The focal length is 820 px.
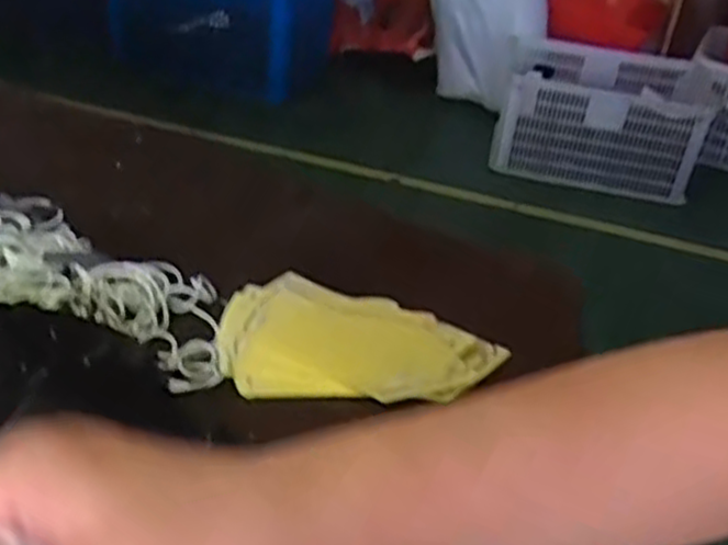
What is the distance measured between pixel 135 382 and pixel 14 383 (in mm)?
59

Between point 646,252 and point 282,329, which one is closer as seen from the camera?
point 282,329

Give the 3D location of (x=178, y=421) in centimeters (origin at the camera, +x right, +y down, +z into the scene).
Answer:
(-9.3, 7.5, 40.9)

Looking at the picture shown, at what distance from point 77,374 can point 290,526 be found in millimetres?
206

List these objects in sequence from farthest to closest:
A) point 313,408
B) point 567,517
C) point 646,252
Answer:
point 646,252
point 313,408
point 567,517

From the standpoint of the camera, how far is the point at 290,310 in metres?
0.505

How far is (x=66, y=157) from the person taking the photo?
27.29 inches

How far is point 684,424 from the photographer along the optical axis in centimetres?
31.8

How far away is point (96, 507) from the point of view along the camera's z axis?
0.221m

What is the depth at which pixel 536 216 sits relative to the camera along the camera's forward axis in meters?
2.717

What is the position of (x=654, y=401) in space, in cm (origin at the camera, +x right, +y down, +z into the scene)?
(11.4, 5.1, 31.8)

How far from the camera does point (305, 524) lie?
0.235 m

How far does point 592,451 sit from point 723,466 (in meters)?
0.061

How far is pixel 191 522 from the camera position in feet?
0.734

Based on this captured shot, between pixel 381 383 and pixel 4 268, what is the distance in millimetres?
246

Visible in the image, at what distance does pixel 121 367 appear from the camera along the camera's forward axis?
423 mm

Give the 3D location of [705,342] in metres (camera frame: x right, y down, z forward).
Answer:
(0.143, 0.030, 0.341)

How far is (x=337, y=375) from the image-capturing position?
464 mm

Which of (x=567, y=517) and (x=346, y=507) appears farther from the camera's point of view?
(x=567, y=517)

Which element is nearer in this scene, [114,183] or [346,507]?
[346,507]

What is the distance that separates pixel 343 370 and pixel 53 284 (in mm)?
188

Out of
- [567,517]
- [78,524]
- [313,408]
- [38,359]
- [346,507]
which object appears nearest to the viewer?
[78,524]

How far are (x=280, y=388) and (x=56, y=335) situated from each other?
0.398 ft
